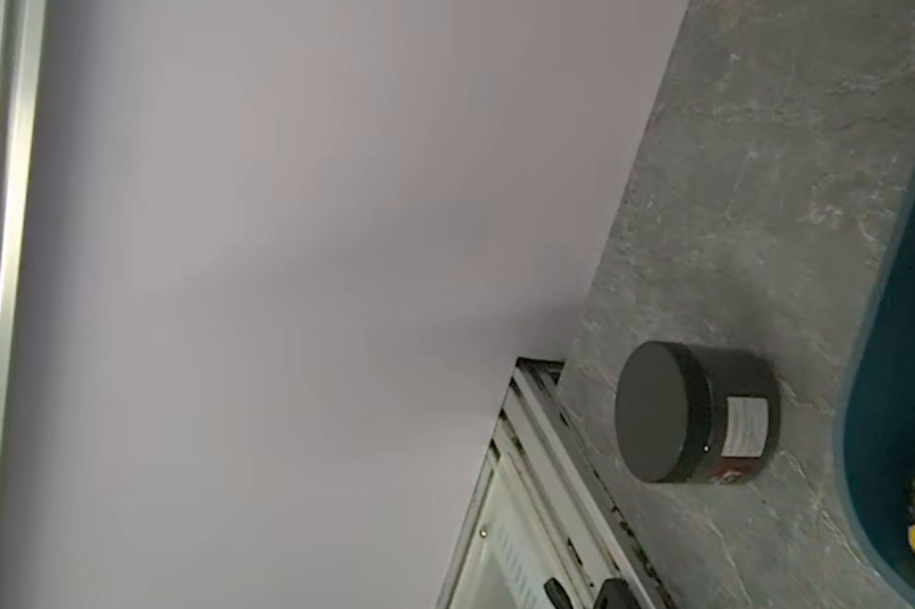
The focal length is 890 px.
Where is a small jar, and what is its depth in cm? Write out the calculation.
Location: (694, 412)
Opposite edges: (614, 410), (777, 413)
Size in pixels = sqrt((777 - 614)^2 + (413 - 410)^2) = 163 px
Real size ≈ 8.3 cm
Distance from the camera = focal length * real size / size in pixels = 890 * 8.3 / 163 = 45.3 cm
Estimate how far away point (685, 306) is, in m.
0.54
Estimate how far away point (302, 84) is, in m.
0.59
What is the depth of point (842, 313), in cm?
42.4
